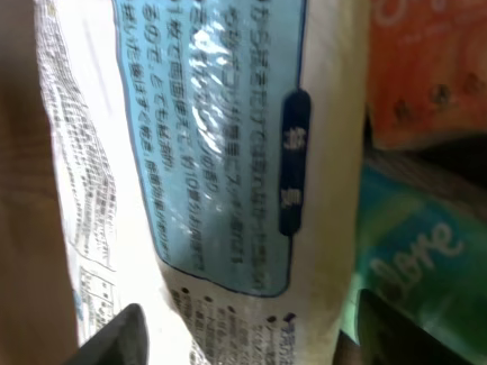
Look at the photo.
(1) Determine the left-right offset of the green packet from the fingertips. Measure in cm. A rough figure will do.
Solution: right: 5 centimeters
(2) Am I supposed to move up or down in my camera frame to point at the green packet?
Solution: up
